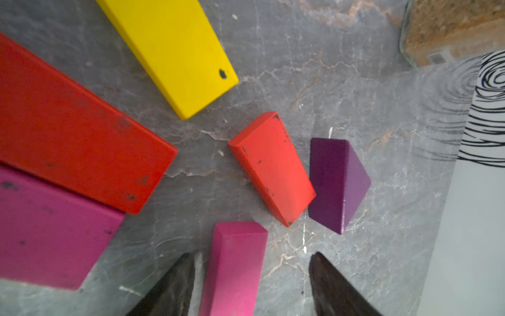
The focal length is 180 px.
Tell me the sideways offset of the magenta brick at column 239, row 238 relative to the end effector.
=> left 0.6 centimetres
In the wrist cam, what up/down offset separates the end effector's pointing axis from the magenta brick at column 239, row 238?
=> up 1.1 centimetres
